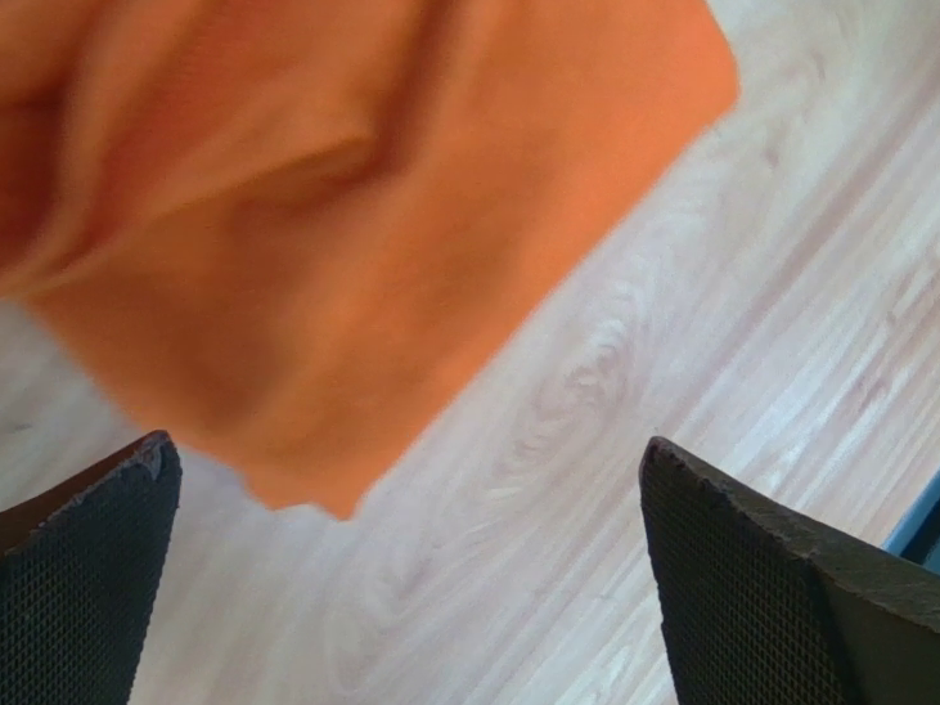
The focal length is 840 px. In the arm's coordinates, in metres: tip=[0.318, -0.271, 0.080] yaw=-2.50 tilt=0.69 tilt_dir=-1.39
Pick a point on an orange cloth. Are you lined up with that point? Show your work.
Orange cloth: pixel (259, 117)
Where the gripper would land if lowered straight down: (353, 402)
Gap right in the image ≈ -0.019 m
Gap up in the image ≈ 0.059 m
Image right, in the arm's axes = (cos(yaw), sin(yaw)) = (cos(-2.50), sin(-2.50)) = (-0.801, -0.598)
Image up, in the arm's axes = (-sin(yaw), cos(yaw)) = (0.598, -0.801)
Move = gap right * image right + gap up * image up = -0.019 * (-0.801, -0.598) + 0.059 * (0.598, -0.801) = (0.051, -0.036) m
Goal = tip + move = (0.318, -0.271) + (0.051, -0.036) = (0.369, -0.307) m
Distance to move = sqrt(0.051^2 + (-0.036)^2) = 0.062 m
Lined up (within 0.02 m)? 0.062 >= 0.02, so no
